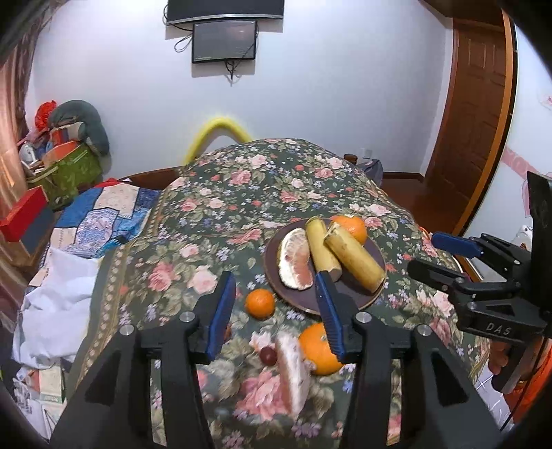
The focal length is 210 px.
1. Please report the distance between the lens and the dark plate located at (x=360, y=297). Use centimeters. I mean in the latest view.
The dark plate located at (x=360, y=297) sits about 27.3 centimeters away.
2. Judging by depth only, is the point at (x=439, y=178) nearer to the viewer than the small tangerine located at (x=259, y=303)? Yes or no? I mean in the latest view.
No
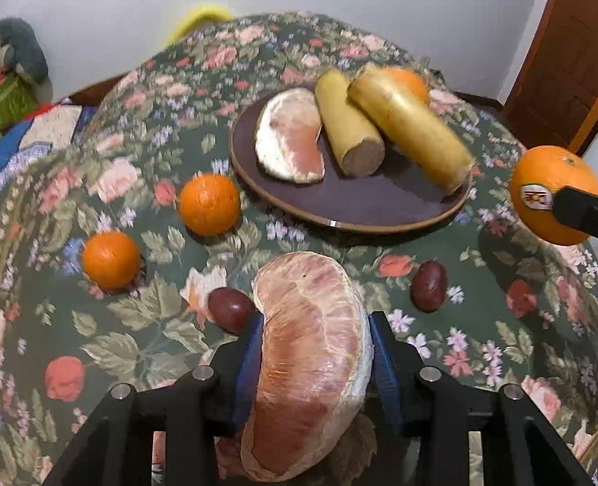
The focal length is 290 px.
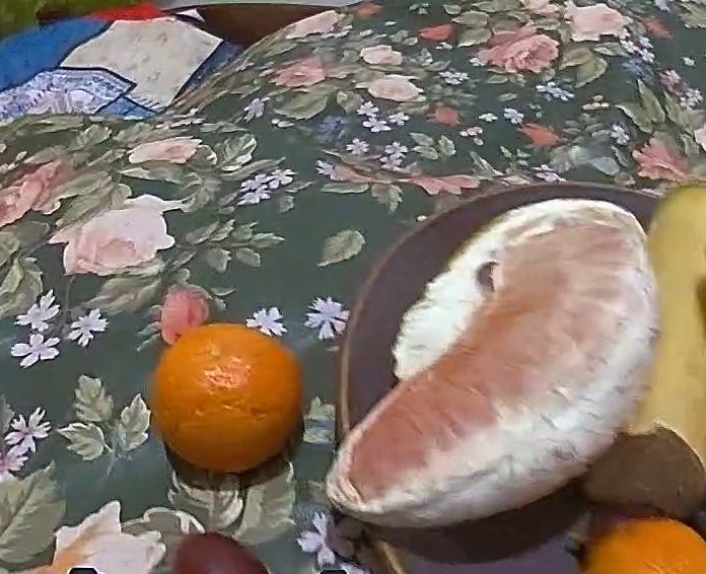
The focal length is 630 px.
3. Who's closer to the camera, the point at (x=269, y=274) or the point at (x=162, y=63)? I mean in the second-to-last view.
That's the point at (x=269, y=274).
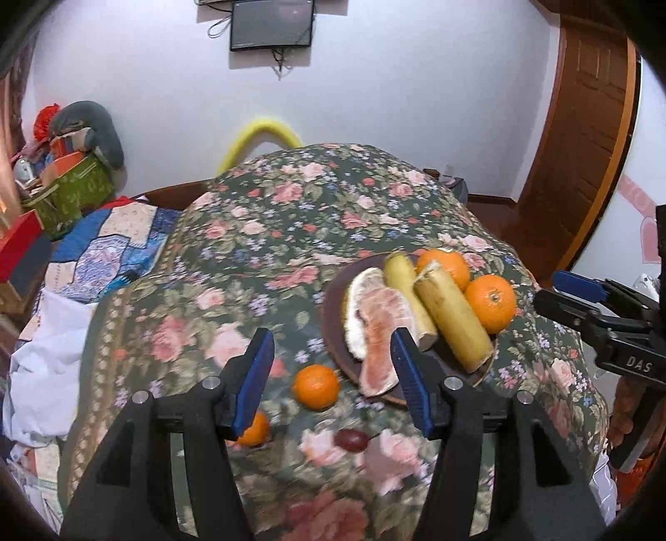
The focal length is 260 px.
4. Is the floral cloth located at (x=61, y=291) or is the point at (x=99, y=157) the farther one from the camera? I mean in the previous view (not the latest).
The farther one is the point at (x=99, y=157).
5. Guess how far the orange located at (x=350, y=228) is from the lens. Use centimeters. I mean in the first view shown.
Around 31.9 centimeters.
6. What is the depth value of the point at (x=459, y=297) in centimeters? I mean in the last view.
The depth is 21.5 centimeters.
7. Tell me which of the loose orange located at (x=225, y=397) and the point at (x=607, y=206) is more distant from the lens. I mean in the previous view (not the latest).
The point at (x=607, y=206) is farther.
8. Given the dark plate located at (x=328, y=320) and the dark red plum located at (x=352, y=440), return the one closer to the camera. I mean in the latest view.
The dark red plum.
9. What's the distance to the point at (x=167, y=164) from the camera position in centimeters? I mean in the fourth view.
That's 115.9 centimeters.
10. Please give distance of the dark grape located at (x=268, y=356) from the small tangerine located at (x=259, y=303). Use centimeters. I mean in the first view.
Somewhere around 6.7 centimeters.
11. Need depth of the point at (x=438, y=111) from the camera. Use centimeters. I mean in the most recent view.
The camera is 130.0 centimeters from the point at (x=438, y=111).
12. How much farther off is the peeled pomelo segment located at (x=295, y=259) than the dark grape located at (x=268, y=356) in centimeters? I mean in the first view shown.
10.4 centimeters.
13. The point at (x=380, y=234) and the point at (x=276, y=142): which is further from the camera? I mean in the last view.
It would be the point at (x=276, y=142).
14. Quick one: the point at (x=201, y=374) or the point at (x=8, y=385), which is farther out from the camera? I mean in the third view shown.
The point at (x=8, y=385).
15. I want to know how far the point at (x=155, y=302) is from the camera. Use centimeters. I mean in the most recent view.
Somewhere near 25.2 centimeters.
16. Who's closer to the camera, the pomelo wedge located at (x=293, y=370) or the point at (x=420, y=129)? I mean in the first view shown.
That would be the pomelo wedge located at (x=293, y=370).
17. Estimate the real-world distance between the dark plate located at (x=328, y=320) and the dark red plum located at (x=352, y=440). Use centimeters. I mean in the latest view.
My estimate is 11.7 centimeters.
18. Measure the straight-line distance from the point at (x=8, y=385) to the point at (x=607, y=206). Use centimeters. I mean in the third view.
Estimated: 20.2 centimeters.
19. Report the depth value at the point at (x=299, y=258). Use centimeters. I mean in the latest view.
I'd say 39.7 centimeters.
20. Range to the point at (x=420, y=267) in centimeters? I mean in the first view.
Depth: 13.7 centimeters.
